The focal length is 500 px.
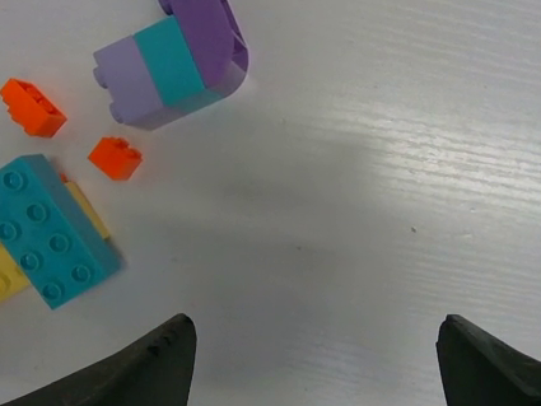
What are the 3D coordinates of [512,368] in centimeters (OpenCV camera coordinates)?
(4.7, 3.2, 9.1)

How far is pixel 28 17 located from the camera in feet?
0.827

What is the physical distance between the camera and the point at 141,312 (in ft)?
0.841

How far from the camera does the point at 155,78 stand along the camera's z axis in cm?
21.4

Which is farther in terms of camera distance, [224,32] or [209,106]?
[209,106]

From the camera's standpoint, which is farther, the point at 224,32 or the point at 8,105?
the point at 8,105

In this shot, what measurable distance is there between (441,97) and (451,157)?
1.08 inches

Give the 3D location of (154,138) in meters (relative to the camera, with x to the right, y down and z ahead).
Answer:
(-0.054, -0.030, 0.248)

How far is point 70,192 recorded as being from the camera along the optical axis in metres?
0.246

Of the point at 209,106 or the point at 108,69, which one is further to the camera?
the point at 209,106

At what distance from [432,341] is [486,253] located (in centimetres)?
5.1

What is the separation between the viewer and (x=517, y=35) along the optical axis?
8.62 inches

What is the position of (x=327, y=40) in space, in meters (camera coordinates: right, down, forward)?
(0.026, -0.073, 0.232)

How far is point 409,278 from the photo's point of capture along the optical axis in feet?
0.769

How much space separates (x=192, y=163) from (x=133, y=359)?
0.490 feet

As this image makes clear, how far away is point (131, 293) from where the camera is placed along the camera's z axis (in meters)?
0.256

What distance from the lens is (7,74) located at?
0.841 feet

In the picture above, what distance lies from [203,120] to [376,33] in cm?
8.9

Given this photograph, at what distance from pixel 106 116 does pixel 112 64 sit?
0.132 feet

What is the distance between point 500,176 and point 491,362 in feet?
0.491

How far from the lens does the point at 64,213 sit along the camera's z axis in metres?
0.231
